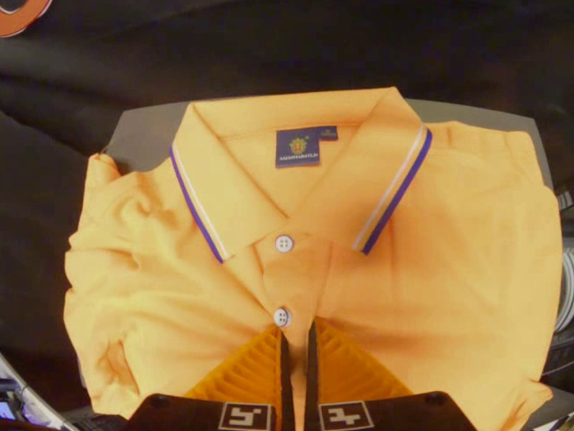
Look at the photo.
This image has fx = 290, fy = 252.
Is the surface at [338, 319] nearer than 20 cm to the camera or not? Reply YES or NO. YES
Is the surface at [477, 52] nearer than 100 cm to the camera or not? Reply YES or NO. YES
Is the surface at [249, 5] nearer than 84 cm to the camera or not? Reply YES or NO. YES
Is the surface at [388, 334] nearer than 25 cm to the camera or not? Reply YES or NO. YES
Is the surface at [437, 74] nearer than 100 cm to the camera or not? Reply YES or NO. YES
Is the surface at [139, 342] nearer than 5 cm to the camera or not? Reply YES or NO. NO
